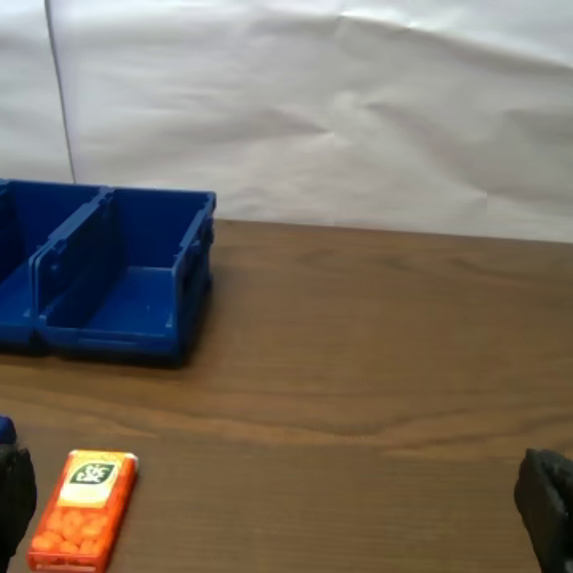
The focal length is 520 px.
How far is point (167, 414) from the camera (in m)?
0.342
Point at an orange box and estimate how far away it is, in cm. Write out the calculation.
Position in the image: (77, 532)
Endpoints: (49, 501), (118, 524)
Size in pixels = √((118 - 49)² + (524 - 501)²) = 73 px
True size ≈ 3.8 cm
Depth = focal length × true size / size in pixels = 520 × 3.8 / 73 = 27.1 cm
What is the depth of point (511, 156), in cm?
56.4
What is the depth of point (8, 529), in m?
0.087
